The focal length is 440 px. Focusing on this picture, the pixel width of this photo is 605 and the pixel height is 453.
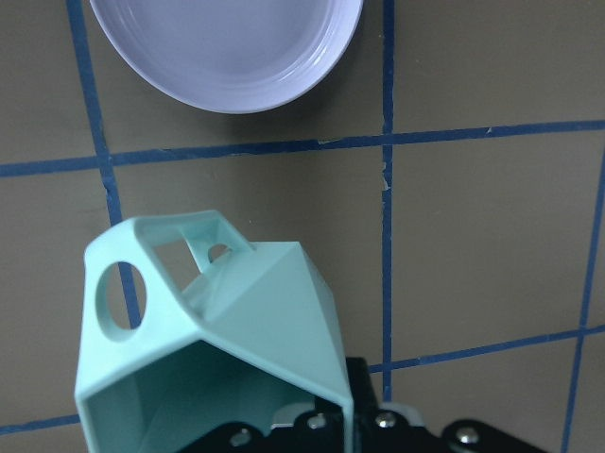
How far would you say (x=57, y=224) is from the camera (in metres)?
0.36

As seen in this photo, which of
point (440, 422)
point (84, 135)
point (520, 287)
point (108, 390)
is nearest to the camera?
point (108, 390)

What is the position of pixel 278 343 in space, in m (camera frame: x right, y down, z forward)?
(-0.008, 0.034, 0.128)

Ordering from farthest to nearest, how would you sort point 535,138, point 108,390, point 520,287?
point 520,287 > point 535,138 > point 108,390

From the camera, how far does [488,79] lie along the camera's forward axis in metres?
0.40

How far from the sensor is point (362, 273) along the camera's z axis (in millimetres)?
431

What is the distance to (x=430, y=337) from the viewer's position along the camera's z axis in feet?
1.54

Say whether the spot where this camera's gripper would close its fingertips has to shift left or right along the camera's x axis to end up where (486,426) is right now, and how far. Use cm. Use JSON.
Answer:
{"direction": "right", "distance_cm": 3.2}

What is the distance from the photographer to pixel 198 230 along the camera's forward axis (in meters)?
0.19

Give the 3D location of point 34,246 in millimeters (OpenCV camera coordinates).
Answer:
(-223, 15, 361)

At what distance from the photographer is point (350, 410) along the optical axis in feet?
0.41

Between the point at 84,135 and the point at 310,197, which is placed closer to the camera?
the point at 84,135

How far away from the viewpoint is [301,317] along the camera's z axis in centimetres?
14.8

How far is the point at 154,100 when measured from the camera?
0.35 metres

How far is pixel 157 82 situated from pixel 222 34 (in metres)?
0.07

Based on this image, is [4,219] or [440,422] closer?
[4,219]

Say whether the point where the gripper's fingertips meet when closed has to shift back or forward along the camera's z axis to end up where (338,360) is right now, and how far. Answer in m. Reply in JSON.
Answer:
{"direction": "back", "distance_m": 0.019}

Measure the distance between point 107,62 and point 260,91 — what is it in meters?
0.12

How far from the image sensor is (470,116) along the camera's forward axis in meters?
0.41

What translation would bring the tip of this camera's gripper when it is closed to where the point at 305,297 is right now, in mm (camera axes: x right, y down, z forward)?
(-12, -32, 2)

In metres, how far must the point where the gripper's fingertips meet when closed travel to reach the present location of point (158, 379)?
0.07

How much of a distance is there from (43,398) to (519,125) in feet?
1.68

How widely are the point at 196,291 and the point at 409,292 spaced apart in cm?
32.9

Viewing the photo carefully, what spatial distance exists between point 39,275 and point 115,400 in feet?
0.93

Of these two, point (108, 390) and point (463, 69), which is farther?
point (463, 69)

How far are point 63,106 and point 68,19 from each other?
63mm

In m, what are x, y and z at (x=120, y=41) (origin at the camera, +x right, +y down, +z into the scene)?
(-0.131, -0.133, 0.311)
